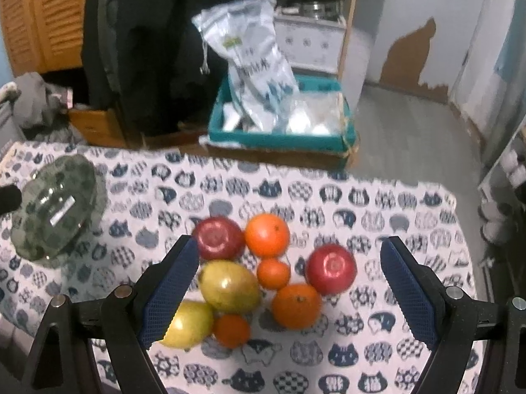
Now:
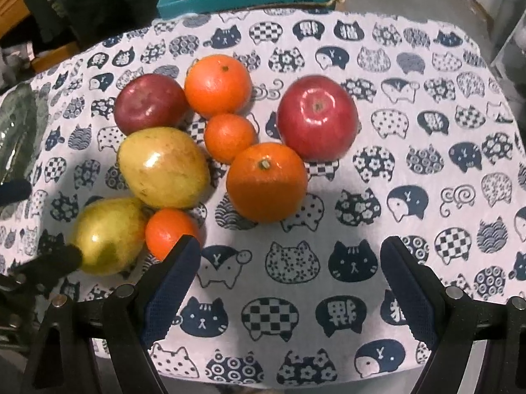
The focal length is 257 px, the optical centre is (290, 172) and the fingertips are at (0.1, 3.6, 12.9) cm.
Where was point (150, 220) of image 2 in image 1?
[220, 320]
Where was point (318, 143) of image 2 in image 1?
[331, 287]
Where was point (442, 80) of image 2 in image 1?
[419, 236]
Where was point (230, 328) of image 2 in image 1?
[265, 387]
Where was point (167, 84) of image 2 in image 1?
[235, 229]
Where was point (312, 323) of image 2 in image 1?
[316, 388]
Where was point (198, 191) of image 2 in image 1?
[253, 305]
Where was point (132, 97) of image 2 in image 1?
[209, 232]
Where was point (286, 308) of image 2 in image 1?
[301, 378]
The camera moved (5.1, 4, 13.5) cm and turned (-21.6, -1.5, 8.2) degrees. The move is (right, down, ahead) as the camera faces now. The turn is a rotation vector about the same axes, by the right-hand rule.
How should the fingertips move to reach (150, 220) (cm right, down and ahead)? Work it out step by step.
Match in image 1: (220, 320)
Lens distortion: too large to triangulate
Depth: about 17.3 cm
Right of the camera: about -10.7 cm
Down from the camera: about 3.7 cm
Offset = (right, down, depth) - fingertips = (-10.7, 3.7, 17.3) - (0.1, 3.6, 12.9) = (-10.8, 0.1, 4.4) cm
Is that point where the fingertips would close? no
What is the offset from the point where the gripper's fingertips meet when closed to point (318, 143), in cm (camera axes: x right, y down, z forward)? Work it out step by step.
Match in image 1: (331, 287)
Lens distortion: too large to triangulate
Depth: about 19.6 cm
Right of the camera = (x - centre x) * depth / focal length = (318 - 290) * 19.6 / 257 = 2.1 cm
Down from the camera = (y - centre y) * depth / focal length = (143 - 172) * 19.6 / 257 = -2.2 cm
Offset = (right, down, depth) - fingertips = (2.1, -2.2, 19.6) - (0.1, 3.6, 12.9) = (2.0, -5.8, 6.7) cm
Is that point where the fingertips would close? no
